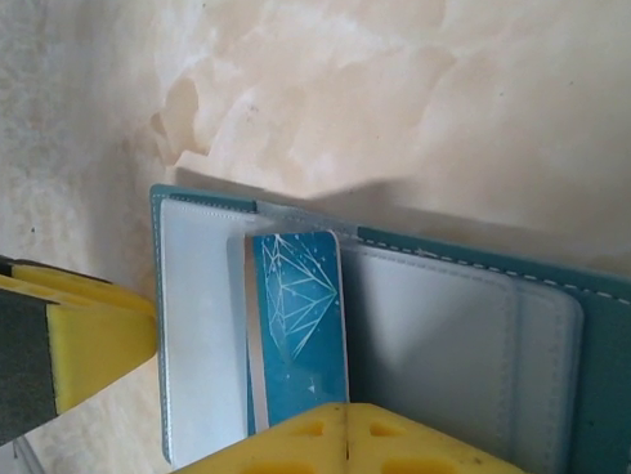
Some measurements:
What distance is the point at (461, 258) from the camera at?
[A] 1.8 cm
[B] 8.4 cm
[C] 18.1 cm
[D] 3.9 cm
[B]
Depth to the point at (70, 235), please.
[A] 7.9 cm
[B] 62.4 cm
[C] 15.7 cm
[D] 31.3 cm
[D]
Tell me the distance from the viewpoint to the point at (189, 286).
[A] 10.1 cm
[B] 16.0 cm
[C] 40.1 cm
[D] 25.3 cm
[B]
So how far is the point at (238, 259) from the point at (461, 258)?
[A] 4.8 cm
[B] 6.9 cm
[B]
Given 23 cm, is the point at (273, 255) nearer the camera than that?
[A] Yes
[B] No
[A]
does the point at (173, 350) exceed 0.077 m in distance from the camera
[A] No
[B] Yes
[B]
